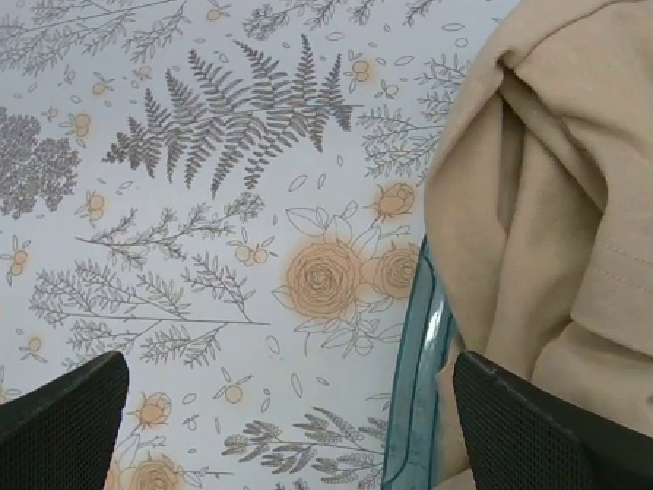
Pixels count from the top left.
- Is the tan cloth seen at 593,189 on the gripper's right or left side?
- Horizontally, the tan cloth seen at 593,189 is offset from the gripper to the right.
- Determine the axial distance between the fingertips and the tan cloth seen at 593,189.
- The fingertips would come level with the tan cloth seen at 593,189 after a forward move of 54 millimetres.
